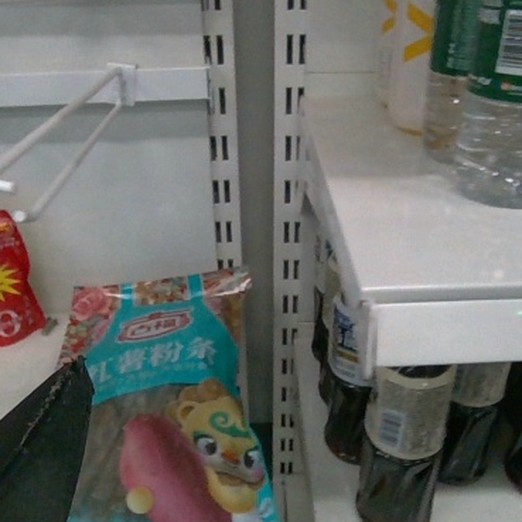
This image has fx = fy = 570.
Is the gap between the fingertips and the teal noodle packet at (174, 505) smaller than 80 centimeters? Yes
